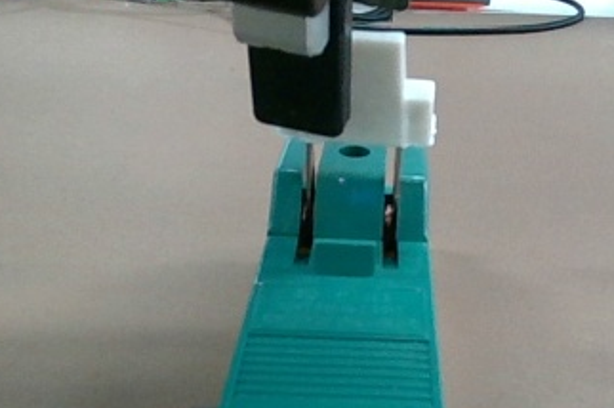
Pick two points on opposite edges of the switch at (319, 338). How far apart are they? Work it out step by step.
True span ≈ 4.3 cm
Edge pixels: (239, 332), (437, 348)
Apparent span = √((437 - 239)² + (348 - 332)²) = 199 px
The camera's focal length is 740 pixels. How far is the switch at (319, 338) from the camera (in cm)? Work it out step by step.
Depth = focal length · true span / apparent span = 740 · 4.3 / 199 = 16.0 cm
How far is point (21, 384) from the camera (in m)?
0.188
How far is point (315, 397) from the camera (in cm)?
14.3
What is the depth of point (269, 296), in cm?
17.1
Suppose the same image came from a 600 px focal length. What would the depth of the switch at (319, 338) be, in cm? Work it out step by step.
Depth = focal length · true span / apparent span = 600 · 4.3 / 199 = 13.0 cm
